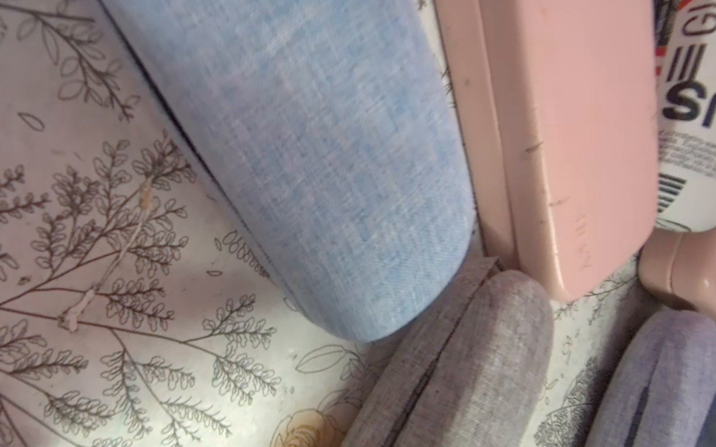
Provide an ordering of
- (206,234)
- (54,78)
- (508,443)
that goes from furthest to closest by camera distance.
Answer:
(508,443), (206,234), (54,78)

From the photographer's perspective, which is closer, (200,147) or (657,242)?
(200,147)

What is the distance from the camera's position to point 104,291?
94 mm

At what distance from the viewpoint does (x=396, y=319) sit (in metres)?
0.120

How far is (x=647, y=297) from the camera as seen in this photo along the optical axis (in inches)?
11.11

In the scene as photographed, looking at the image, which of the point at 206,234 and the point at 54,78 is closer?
the point at 54,78

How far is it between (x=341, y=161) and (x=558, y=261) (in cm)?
10.4

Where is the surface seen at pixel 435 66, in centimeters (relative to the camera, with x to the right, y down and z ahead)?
(1.7, -3.5, 10.8)

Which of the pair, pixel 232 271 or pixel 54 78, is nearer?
pixel 54 78

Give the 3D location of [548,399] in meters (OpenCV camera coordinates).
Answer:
(0.093, 0.085, 0.231)

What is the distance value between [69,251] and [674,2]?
0.881 feet

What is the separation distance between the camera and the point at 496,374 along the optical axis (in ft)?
0.442

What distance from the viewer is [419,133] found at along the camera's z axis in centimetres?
10.5

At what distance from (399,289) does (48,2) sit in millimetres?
108

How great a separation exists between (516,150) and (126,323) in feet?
0.445

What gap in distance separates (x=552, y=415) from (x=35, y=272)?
0.246 m

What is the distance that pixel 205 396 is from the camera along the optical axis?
0.115 meters

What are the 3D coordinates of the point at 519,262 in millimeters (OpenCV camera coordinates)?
(59, 15, 174)

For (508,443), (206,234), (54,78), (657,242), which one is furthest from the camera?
(657,242)

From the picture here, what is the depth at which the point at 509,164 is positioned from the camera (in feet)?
0.525

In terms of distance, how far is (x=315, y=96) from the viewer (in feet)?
0.295

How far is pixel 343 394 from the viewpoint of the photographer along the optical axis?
149 mm

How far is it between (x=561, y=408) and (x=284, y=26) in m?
0.234
